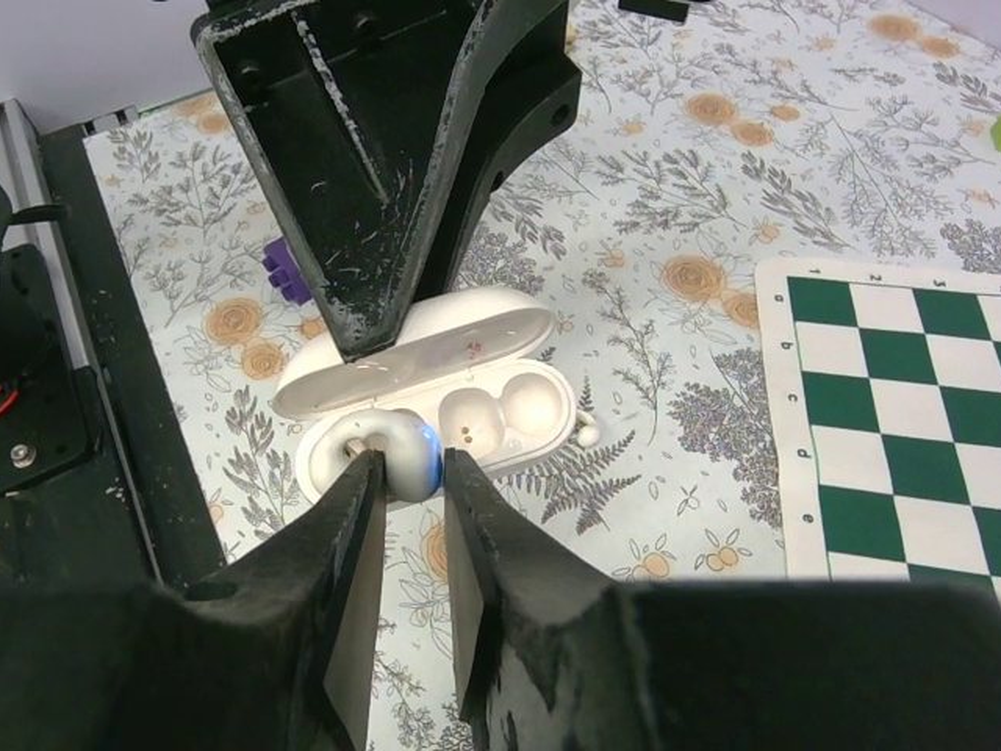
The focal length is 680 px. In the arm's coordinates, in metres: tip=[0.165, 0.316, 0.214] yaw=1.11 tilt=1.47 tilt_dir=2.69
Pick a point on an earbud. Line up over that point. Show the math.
Earbud: pixel (369, 429)
Where the gripper would land: (412, 466)
Gap right in the picture ≈ -0.008 m
Gap up in the picture ≈ 0.004 m
Picture right, in the arm's axes = (cos(yaw), sin(yaw)) = (cos(1.11), sin(1.11)) = (0.445, 0.896)
Picture up, in the arm's axes = (-sin(yaw), cos(yaw)) = (-0.896, 0.445)
Move = gap right × picture right + gap up × picture up = -0.008 × (0.445, 0.896) + 0.004 × (-0.896, 0.445) = (-0.007, -0.005) m
Target = tip + move = (0.165, 0.316) + (-0.007, -0.005) = (0.158, 0.311) m
Length of the move = √((-0.007)² + (-0.005)²) = 0.009 m
Lined up to begin with (within 0.02 m)? 0.009 < 0.02, so yes
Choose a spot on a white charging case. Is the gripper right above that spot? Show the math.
White charging case: pixel (452, 374)
Where the gripper would land: (412, 466)
Gap right in the picture ≈ 0.009 m
Gap up in the picture ≈ 0.019 m
Picture right, in the arm's axes = (cos(yaw), sin(yaw)) = (cos(1.11), sin(1.11)) = (0.445, 0.896)
Picture up, in the arm's axes = (-sin(yaw), cos(yaw)) = (-0.896, 0.445)
Move = gap right × picture right + gap up × picture up = 0.009 × (0.445, 0.896) + 0.019 × (-0.896, 0.445) = (-0.013, 0.017) m
Target = tip + move = (0.165, 0.316) + (-0.013, 0.017) = (0.152, 0.333) m
Length of the move = √((-0.013)² + 0.017²) = 0.021 m
Lined up (within 0.02 m)? 0.021 ≥ 0.02, so no
